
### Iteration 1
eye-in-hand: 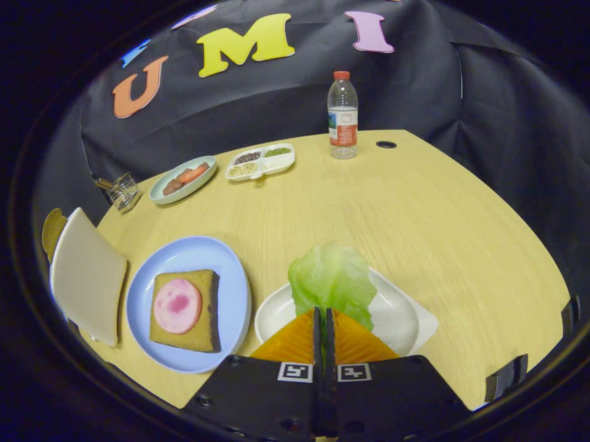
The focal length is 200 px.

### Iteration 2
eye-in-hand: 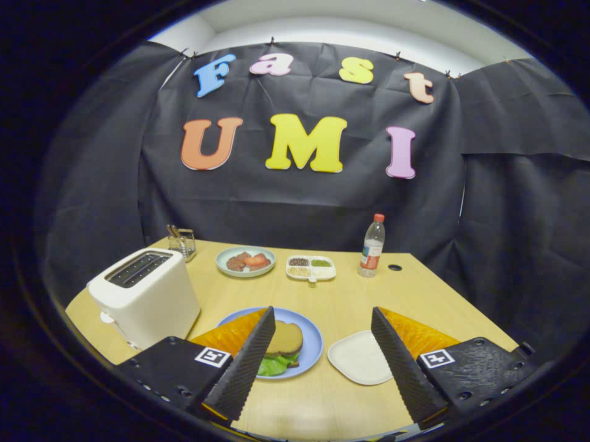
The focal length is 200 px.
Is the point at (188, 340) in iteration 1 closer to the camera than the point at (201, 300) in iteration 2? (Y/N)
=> Y
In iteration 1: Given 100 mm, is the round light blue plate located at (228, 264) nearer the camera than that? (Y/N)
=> N
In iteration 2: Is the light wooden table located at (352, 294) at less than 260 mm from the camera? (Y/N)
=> N
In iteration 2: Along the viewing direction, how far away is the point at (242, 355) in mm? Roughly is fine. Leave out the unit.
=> 75
